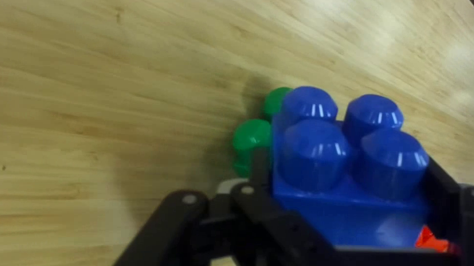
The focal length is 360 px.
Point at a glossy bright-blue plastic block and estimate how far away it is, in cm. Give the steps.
Location: (350, 163)
Endpoints: (273, 167), (426, 167)
Apparent size = 426 − 273 = 153 px
True size ≈ 6.0 cm
Depth = focal length × true size / apparent size = 360 × 6.0 / 153 = 14.1 cm
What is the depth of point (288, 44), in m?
0.251
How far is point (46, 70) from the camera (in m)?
0.154
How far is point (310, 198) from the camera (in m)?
0.138
